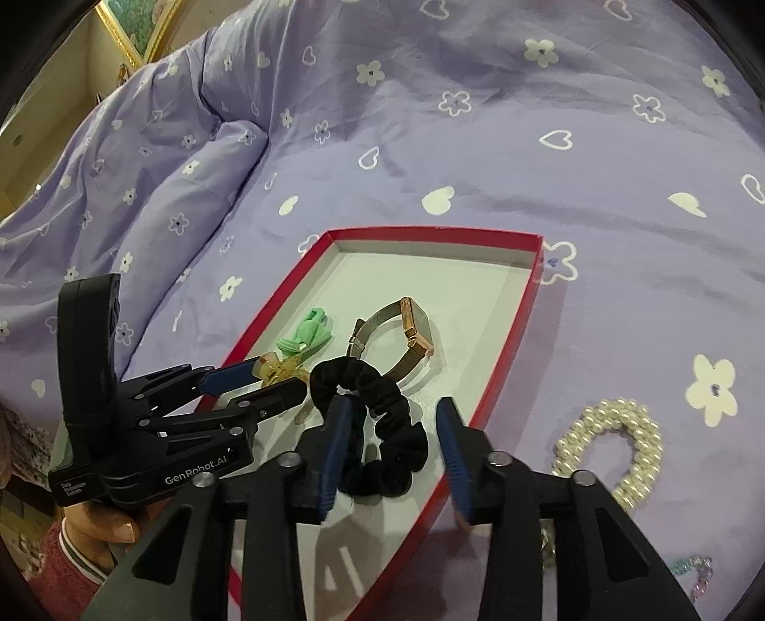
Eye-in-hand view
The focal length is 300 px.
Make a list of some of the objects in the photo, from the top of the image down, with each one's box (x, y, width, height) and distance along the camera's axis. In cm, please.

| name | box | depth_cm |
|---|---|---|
| red and white tray | [226, 226, 317, 395] | 19.6 |
| wristwatch | [346, 297, 88, 85] | 17.0 |
| green hair tie | [277, 308, 55, 51] | 22.4 |
| black velvet scrunchie | [310, 356, 118, 141] | 13.7 |

